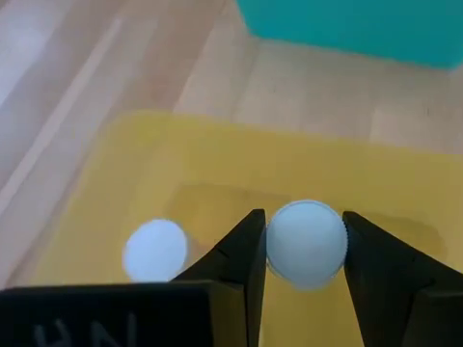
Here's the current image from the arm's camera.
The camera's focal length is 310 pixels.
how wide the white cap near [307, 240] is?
26 mm
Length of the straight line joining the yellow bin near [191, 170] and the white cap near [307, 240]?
115 mm
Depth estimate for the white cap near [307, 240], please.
99 mm
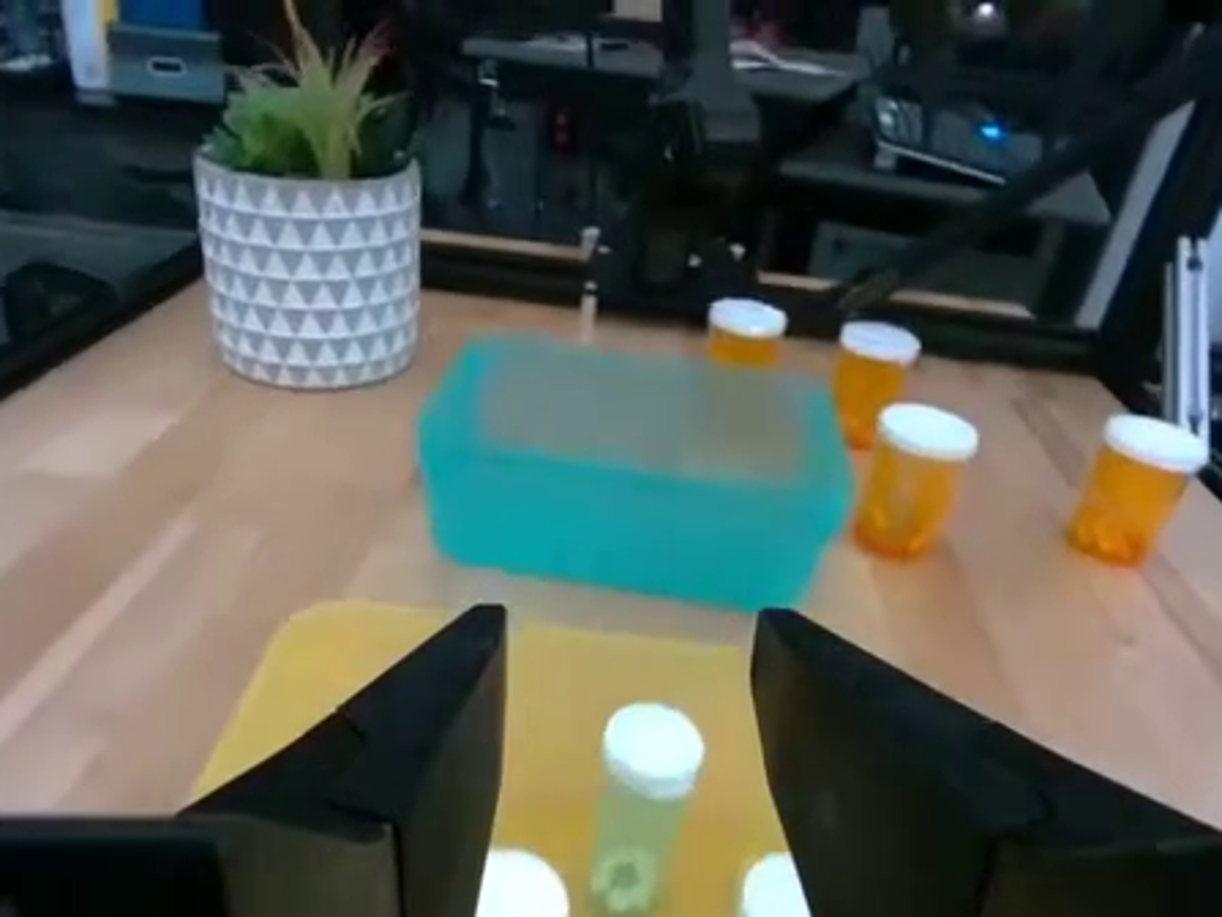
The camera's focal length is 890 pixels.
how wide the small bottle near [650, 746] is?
22 mm
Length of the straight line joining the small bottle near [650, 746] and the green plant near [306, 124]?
406 mm
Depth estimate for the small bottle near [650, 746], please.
235 mm
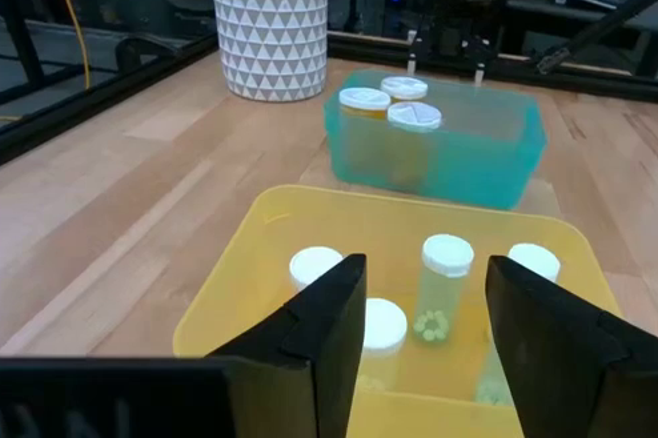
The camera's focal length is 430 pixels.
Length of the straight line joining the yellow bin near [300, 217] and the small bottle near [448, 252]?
94 mm
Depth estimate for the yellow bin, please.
263 mm
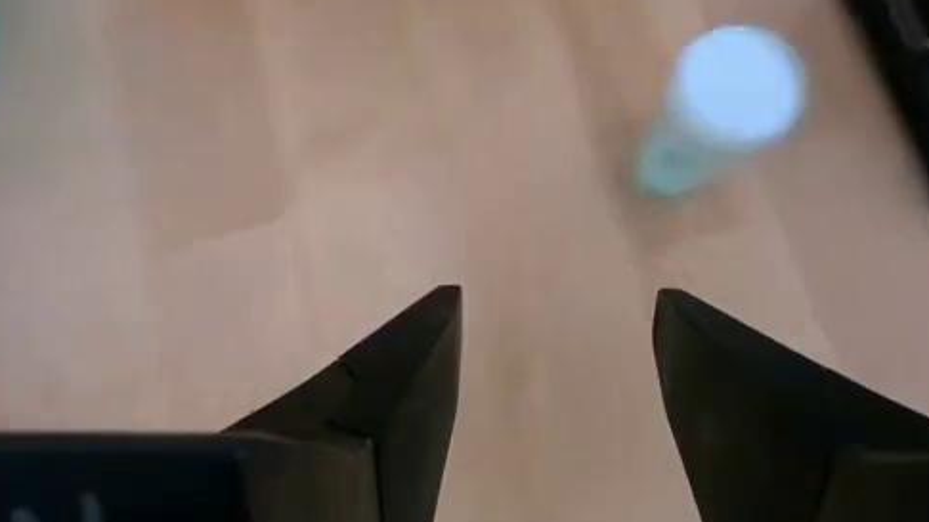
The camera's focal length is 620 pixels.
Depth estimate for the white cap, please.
132 mm
